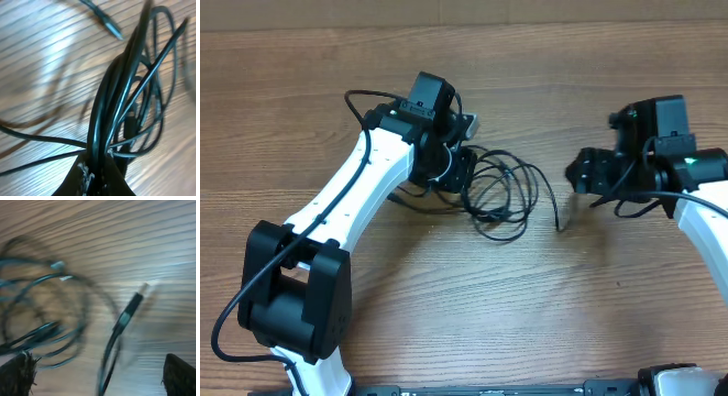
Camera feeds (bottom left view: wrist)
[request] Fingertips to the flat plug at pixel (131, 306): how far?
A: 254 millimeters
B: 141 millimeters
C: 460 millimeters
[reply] B
